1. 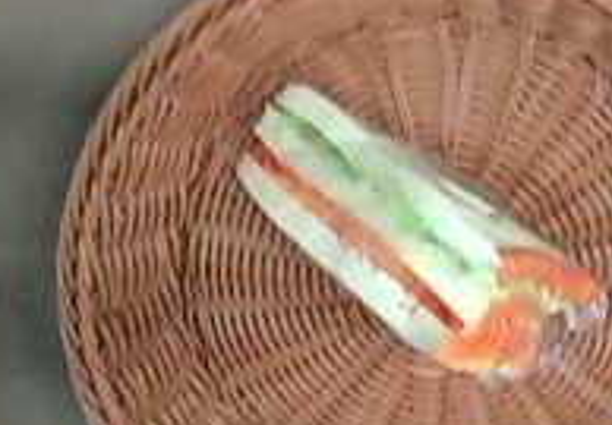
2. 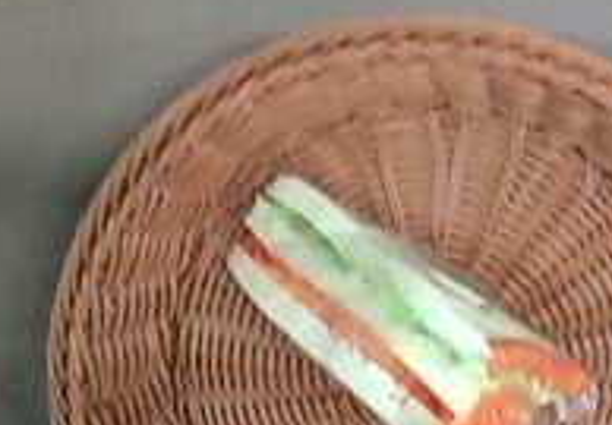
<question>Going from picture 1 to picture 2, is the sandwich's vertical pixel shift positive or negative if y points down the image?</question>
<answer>positive</answer>
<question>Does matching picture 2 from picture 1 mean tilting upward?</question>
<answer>yes</answer>
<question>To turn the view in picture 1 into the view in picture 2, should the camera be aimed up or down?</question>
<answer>up</answer>
